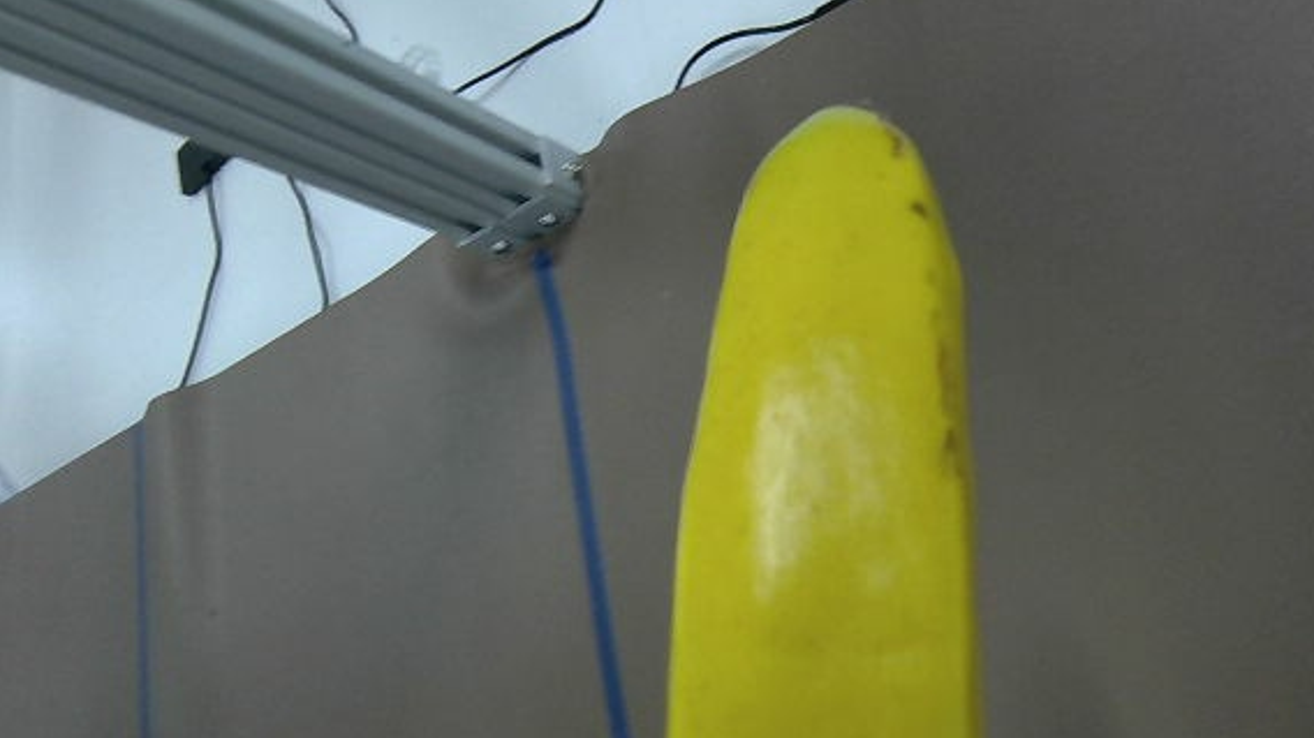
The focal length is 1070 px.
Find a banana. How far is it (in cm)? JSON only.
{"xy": [822, 732], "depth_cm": 9.9}
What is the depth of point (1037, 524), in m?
0.360
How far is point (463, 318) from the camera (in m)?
0.540
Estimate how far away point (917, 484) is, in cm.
10.6
